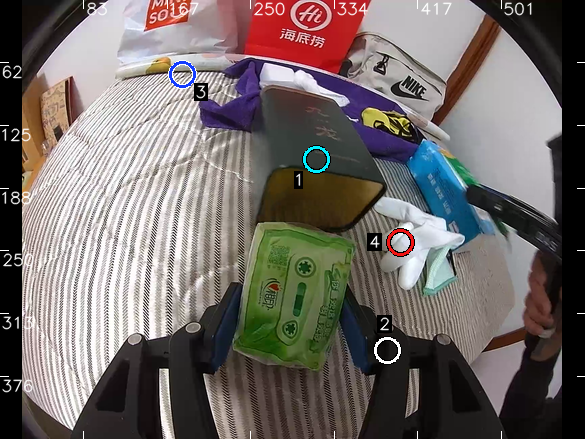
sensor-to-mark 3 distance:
25.6 centimetres
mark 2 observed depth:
6.2 centimetres
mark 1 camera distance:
10.8 centimetres
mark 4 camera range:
15.8 centimetres
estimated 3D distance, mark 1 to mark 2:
9.9 centimetres
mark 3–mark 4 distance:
42.7 centimetres
